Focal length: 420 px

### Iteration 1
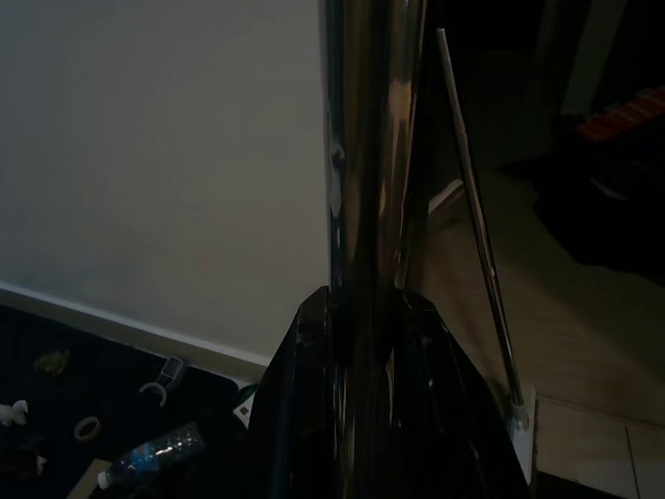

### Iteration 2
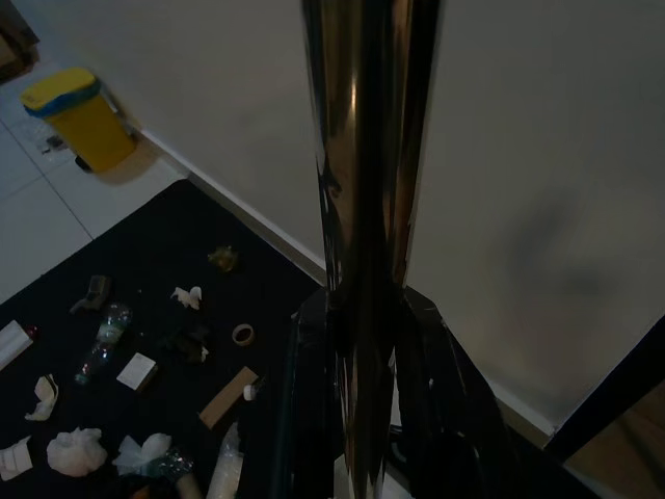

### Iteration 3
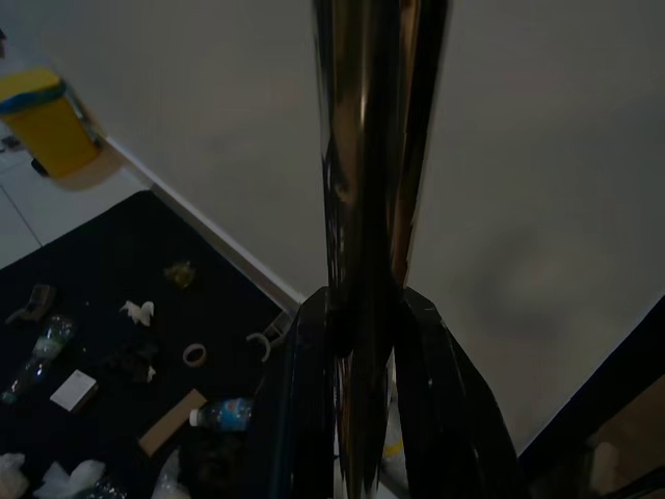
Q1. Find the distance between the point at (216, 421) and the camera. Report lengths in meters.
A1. The point at (216, 421) appears at a camera distance of 0.712 m.

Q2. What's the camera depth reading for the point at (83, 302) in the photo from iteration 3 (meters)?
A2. The z-distance from the camera to the point at (83, 302) in the photo from iteration 3 is 0.923 m.

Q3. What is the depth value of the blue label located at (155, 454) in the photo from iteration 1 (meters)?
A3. Measured from the camera, the blue label located at (155, 454) in the photo from iteration 1 is 0.753 m away.

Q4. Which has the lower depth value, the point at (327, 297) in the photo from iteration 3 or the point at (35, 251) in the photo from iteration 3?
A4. Depth-wise, of the point at (327, 297) in the photo from iteration 3 and the point at (35, 251) in the photo from iteration 3, the nearer is the point at (327, 297) in the photo from iteration 3.

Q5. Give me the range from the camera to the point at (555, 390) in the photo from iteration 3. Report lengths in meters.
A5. The range from the camera to the point at (555, 390) in the photo from iteration 3 is 0.427 m.

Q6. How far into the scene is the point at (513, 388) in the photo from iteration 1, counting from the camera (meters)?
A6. The point at (513, 388) in the photo from iteration 1 has a depth from the camera of 0.706 m.

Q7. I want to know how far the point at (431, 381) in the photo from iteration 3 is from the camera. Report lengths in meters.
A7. From where the picture was taken, the point at (431, 381) in the photo from iteration 3 is about 0.069 m away.

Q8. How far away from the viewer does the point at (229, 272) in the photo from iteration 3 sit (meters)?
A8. From the lens, the point at (229, 272) in the photo from iteration 3 is about 0.947 m away.

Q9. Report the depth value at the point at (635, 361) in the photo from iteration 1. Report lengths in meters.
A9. The distance from the camera to the point at (635, 361) in the photo from iteration 1 is 0.903 m.

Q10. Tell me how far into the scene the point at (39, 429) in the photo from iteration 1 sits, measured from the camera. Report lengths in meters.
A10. Along the camera's viewing axis, the point at (39, 429) in the photo from iteration 1 is 0.826 m out.

